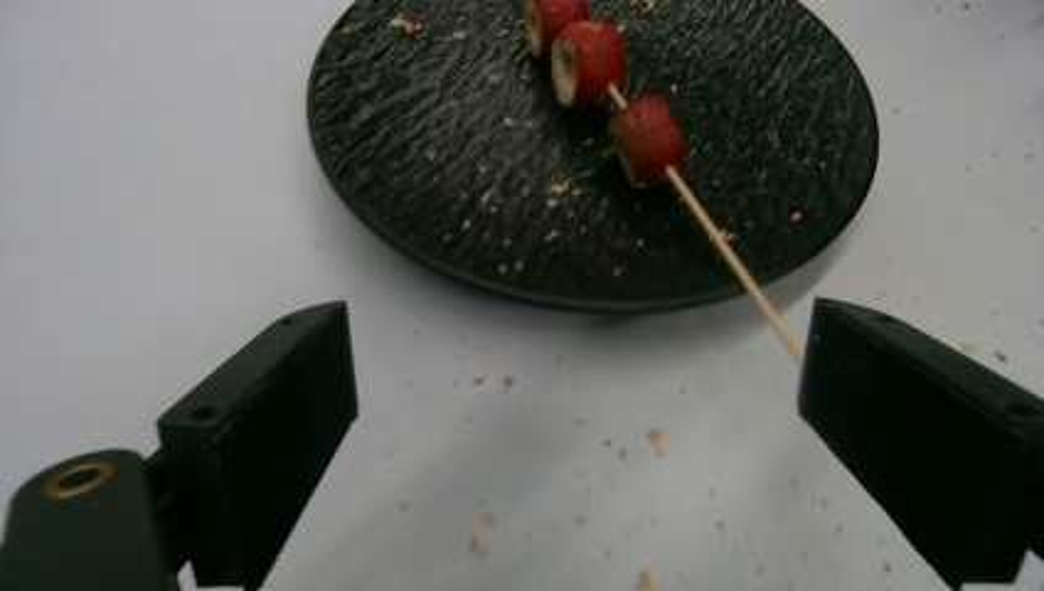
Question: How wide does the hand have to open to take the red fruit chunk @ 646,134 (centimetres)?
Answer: 2.0 cm

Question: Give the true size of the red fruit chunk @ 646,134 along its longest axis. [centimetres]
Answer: 2.9 cm

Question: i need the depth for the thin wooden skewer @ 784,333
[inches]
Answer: 6.2 in

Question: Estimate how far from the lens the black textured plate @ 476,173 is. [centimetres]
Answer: 18.6 cm

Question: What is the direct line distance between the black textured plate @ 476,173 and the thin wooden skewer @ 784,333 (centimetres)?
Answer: 11.2 cm

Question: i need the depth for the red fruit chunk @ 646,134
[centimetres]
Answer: 17.1 cm

